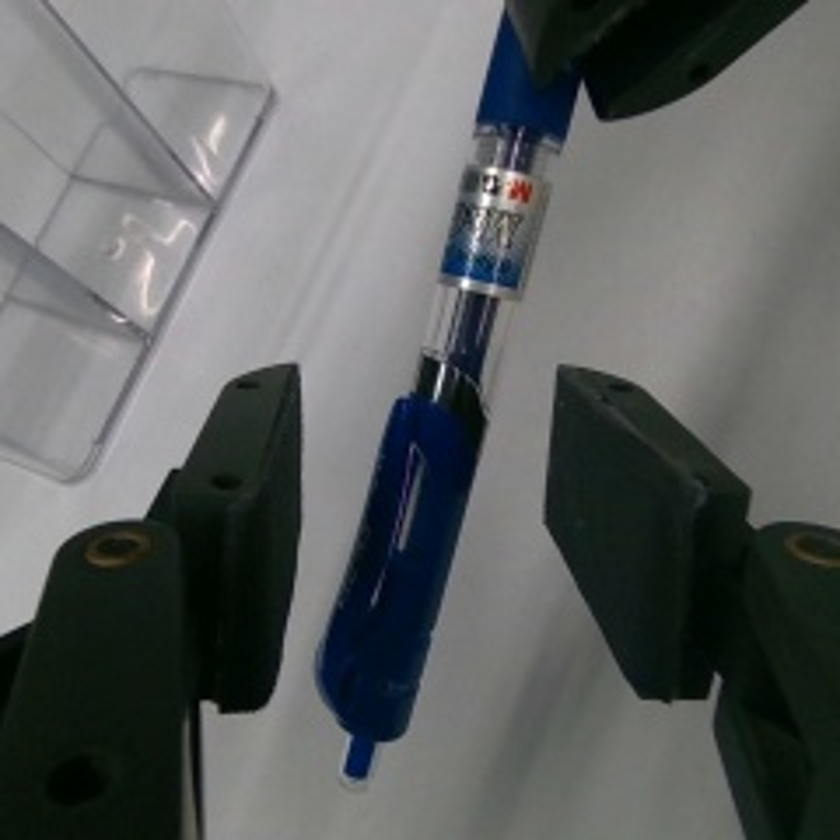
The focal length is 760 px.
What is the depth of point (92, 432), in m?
0.194
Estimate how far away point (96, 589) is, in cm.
6.7
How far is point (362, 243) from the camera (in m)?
0.195
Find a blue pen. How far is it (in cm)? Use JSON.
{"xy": [376, 645], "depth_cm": 10.6}
